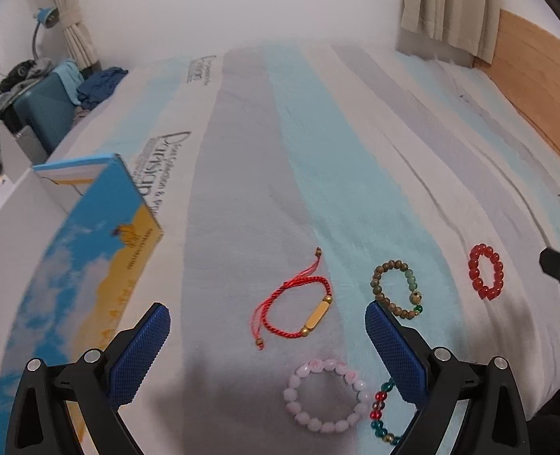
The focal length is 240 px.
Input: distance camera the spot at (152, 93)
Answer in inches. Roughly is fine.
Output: 25 in
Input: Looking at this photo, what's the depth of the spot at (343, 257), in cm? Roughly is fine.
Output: 25 cm
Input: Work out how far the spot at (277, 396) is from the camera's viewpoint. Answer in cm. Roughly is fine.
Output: 17 cm
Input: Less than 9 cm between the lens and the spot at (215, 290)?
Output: no
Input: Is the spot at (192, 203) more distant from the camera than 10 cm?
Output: yes
